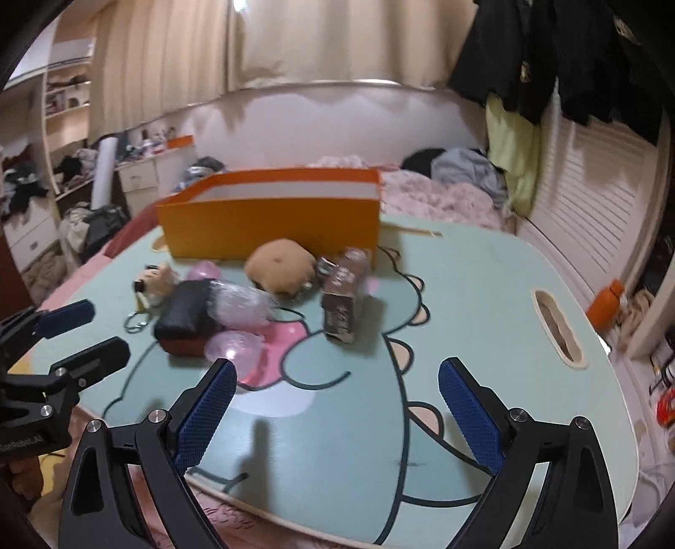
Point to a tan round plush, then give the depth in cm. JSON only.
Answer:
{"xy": [281, 264], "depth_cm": 18.9}

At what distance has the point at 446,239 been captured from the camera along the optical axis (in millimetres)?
290

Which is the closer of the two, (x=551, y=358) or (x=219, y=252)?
(x=551, y=358)

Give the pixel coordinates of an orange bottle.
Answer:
(608, 304)

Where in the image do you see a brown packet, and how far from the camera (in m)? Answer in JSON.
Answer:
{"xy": [344, 296], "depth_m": 0.141}

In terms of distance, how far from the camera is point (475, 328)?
17.2cm

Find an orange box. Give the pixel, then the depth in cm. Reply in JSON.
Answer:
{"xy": [270, 224], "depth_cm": 21.8}

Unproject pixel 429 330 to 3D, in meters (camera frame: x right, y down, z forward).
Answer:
(0.065, 0.031, 0.173)

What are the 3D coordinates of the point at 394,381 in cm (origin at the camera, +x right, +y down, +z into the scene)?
(3.3, 5.5, 14.0)

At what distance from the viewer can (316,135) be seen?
1.325 metres

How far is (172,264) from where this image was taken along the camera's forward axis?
249mm

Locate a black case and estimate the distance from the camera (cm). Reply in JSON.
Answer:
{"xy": [186, 315], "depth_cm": 14.4}

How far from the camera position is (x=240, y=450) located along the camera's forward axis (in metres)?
0.105

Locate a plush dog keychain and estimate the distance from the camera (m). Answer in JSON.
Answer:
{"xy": [156, 279], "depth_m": 0.175}

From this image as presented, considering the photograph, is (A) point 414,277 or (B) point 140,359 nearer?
(B) point 140,359

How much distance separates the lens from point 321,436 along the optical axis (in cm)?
11.4

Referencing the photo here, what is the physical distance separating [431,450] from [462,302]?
128 mm

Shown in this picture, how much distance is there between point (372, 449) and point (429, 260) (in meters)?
0.193

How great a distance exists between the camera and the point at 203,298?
0.515ft

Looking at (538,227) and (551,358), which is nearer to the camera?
(551,358)

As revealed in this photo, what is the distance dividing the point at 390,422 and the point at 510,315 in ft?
0.460

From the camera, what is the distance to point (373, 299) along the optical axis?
0.201 m

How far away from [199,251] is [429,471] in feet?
0.906
